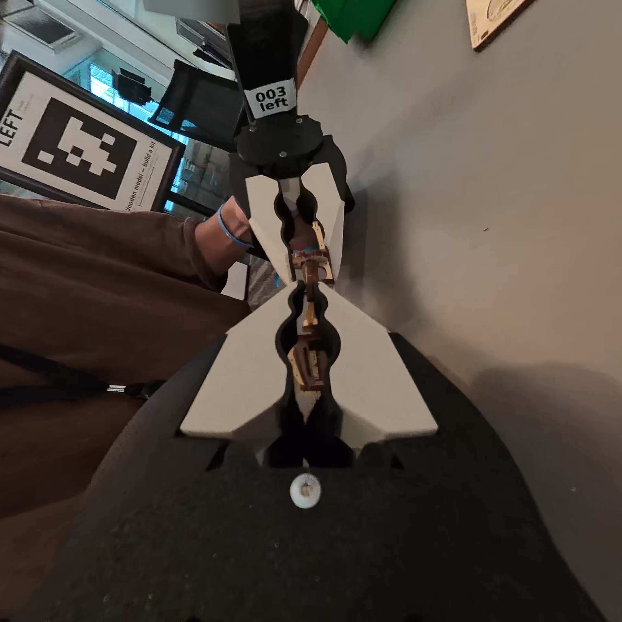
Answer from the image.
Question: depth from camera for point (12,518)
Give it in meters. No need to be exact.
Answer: 0.20 meters

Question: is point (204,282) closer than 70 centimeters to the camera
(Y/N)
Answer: Y

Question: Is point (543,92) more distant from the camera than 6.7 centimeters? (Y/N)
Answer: Y

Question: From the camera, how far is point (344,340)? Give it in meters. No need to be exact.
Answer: 0.09 meters

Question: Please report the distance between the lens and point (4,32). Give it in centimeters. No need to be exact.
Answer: 269 centimeters

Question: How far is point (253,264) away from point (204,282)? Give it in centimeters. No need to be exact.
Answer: 275 centimeters

